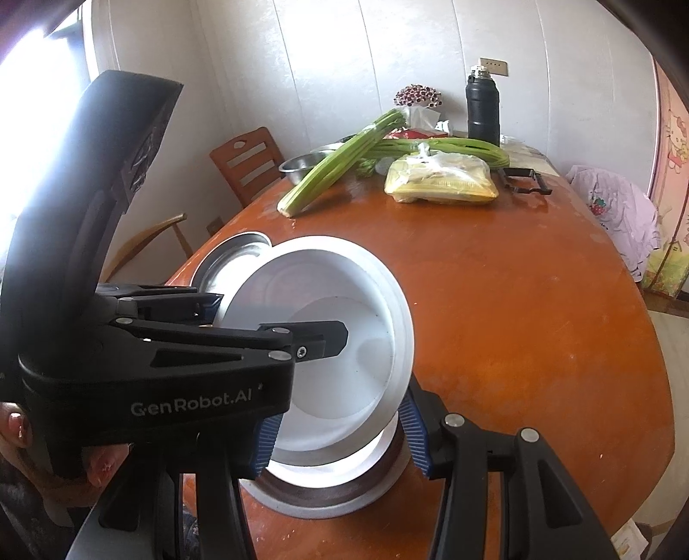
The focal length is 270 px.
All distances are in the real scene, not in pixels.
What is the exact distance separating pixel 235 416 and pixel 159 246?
3.969ft

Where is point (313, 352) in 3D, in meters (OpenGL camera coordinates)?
(-0.012, -0.022, -0.115)

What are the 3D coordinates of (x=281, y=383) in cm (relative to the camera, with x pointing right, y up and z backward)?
(-1.6, -2.2, -6.9)

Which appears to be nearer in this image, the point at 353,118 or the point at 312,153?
the point at 312,153

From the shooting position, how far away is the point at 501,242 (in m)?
0.341

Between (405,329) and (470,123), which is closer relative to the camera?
(405,329)

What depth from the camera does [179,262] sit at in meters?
1.060

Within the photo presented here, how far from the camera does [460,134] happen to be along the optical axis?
82.6 centimetres

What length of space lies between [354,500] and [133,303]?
0.165 meters

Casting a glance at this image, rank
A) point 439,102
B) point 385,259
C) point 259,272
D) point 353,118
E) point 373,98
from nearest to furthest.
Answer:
point 259,272
point 385,259
point 439,102
point 373,98
point 353,118

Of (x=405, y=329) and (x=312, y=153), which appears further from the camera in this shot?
(x=312, y=153)

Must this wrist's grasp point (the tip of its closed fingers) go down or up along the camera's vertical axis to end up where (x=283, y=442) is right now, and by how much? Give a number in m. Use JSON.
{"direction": "down", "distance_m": 0.028}

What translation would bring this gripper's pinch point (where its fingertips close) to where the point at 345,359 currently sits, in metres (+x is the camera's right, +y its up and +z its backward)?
(0.001, 0.004, -0.018)

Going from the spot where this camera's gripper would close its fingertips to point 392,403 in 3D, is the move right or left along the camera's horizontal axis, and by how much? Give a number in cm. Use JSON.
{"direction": "right", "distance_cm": 1.8}

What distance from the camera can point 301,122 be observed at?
3.608 ft

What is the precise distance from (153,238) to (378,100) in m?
1.145

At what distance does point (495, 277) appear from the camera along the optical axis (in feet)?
0.970

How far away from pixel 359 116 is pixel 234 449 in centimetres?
130.7

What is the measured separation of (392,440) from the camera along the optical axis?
5.82 inches

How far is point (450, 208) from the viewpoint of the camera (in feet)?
1.417

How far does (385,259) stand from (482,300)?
0.471ft

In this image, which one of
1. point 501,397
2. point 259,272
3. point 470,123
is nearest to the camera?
point 259,272

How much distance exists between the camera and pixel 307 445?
4.12 inches

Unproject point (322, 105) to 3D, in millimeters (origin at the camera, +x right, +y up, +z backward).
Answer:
(-92, 935, -1007)

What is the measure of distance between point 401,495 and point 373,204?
0.465 meters

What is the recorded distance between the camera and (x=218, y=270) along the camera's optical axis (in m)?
0.368

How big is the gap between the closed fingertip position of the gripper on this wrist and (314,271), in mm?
56
